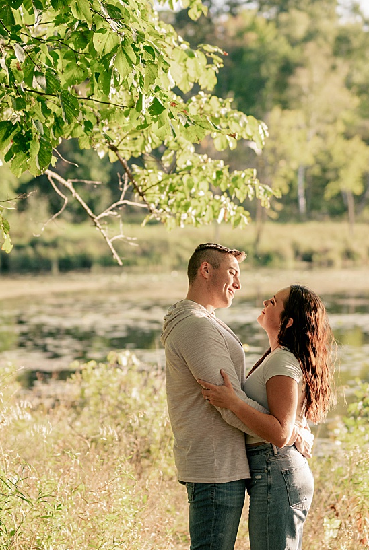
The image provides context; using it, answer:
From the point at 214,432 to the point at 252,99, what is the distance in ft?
147

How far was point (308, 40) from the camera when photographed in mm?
48026

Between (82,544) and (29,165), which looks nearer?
(29,165)

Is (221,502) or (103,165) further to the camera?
(103,165)

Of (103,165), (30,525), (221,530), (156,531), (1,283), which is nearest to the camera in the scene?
(221,530)

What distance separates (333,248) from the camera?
3790cm

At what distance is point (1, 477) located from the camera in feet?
16.0

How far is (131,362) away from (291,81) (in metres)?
36.7

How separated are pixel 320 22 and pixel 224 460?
4678cm

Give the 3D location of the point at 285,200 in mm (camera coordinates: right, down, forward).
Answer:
(5604, -4129, 48757)

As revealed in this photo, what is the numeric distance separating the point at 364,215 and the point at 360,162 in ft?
13.2

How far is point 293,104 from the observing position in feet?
147

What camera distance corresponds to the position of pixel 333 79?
4391 centimetres

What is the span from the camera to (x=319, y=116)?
44.4m

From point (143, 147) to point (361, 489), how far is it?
3.06 metres

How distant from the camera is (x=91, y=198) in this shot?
126 feet

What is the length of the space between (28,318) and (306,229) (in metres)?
22.4

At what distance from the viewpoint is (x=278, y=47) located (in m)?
46.5

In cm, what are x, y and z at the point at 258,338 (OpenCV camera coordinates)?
(155, 131, 1850)

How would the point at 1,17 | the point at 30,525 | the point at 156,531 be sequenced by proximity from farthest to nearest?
the point at 156,531
the point at 30,525
the point at 1,17

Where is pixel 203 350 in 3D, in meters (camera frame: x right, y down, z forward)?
(0.08, 0.33, 3.90)

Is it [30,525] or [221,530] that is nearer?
[221,530]

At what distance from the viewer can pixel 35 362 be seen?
16.0m
